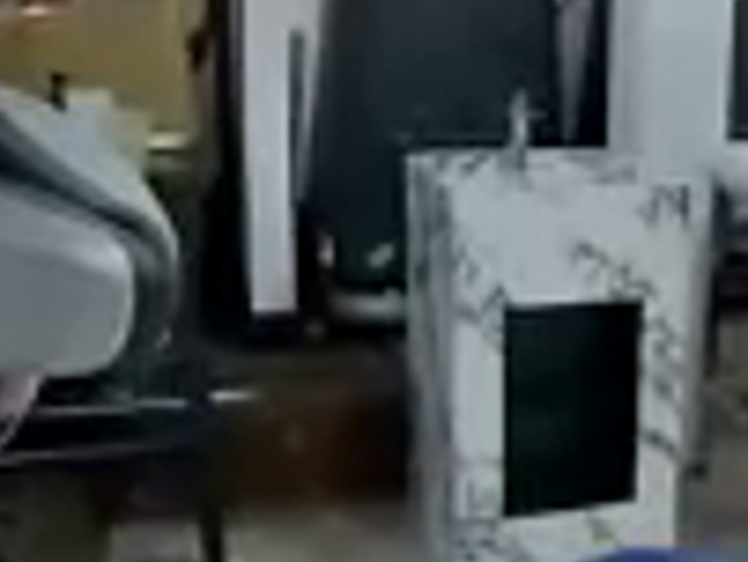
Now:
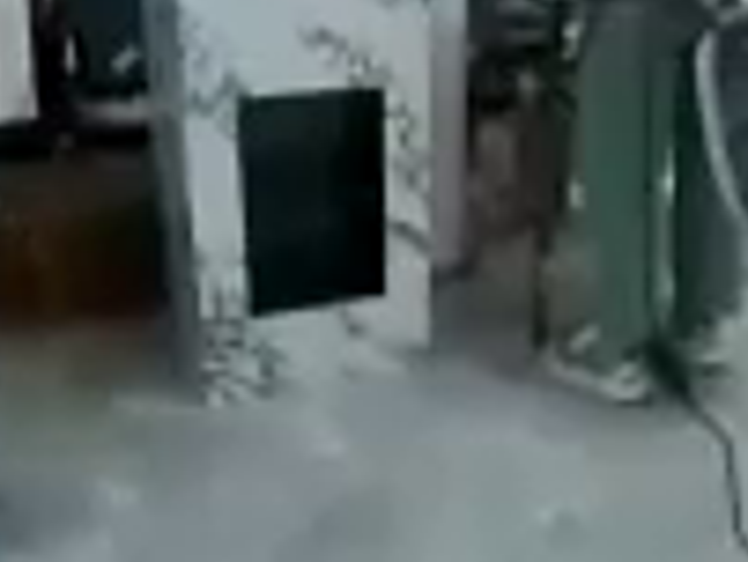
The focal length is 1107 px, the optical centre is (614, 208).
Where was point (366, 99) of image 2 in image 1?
[625, 311]
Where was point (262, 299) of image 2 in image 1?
[516, 501]
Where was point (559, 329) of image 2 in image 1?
out of view
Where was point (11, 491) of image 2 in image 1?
out of view
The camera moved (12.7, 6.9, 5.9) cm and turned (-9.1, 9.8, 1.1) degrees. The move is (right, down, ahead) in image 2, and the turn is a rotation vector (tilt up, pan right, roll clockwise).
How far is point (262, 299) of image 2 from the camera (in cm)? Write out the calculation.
Same point in image 1: (516, 501)
Lens distortion: too large to triangulate
Depth: about 206.4 cm
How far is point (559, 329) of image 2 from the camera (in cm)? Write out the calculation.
Same point in image 1: out of view, so can't triangulate
Depth: about 235.6 cm
